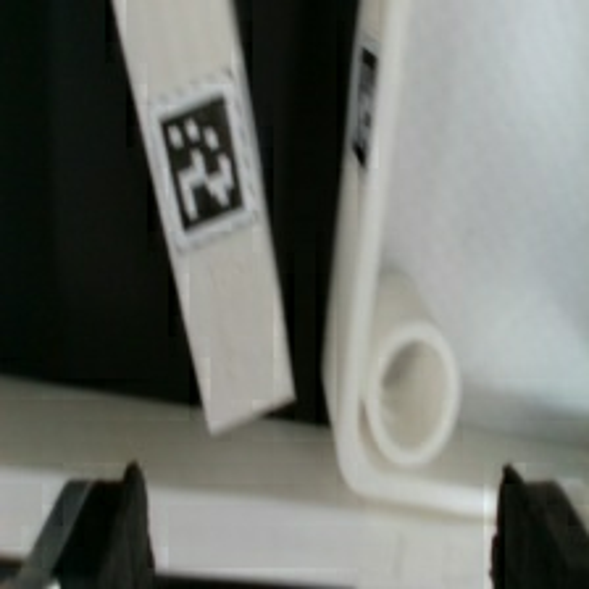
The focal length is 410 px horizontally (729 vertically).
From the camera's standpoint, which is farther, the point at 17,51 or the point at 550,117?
the point at 550,117

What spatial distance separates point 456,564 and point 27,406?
0.17 meters

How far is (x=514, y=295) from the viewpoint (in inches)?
6.93

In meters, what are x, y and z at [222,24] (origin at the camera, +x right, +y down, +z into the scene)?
(-0.022, -0.042, 0.117)

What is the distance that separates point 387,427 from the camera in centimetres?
15.8

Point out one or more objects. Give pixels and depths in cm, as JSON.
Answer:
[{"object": "corner socket", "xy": [408, 395], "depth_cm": 16.7}, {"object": "tagged leg", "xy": [211, 224], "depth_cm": 13.0}]

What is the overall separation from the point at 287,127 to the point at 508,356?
11.2 cm

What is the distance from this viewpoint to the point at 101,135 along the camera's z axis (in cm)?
14.8

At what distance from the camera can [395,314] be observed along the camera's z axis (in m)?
0.15

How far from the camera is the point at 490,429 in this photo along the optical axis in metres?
0.19

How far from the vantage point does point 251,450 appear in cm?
16.6

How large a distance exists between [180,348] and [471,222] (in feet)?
0.40

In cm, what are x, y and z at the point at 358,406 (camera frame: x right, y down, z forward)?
(2.2, 2.4, 15.0)

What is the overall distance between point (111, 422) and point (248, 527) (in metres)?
0.06

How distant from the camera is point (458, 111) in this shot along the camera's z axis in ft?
0.52

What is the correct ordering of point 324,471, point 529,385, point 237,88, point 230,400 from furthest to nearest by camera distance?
point 529,385 > point 324,471 > point 230,400 > point 237,88

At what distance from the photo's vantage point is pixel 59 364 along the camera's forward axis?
0.542ft

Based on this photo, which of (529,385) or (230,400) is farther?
(529,385)
